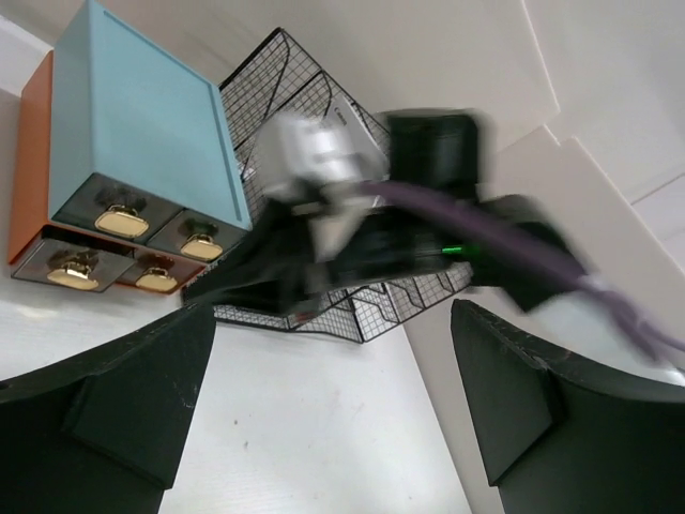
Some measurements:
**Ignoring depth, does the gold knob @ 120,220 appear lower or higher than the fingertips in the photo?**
higher

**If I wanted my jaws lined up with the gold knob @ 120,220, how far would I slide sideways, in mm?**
left by 178

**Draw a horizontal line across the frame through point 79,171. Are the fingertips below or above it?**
below

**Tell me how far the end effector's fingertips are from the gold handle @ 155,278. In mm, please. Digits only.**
344

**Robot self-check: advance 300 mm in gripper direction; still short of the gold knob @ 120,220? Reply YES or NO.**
NO

